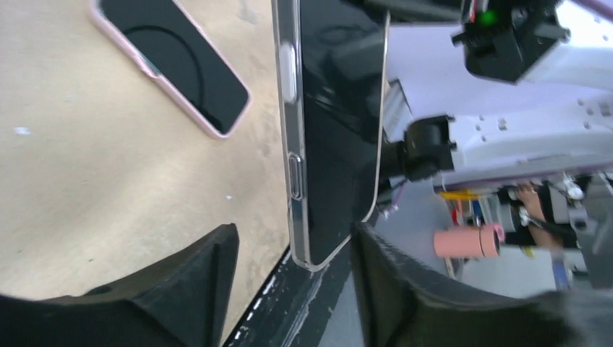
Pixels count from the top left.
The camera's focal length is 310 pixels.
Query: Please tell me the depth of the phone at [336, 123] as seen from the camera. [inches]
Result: 5.4 inches
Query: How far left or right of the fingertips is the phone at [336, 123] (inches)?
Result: right by 0.7 inches
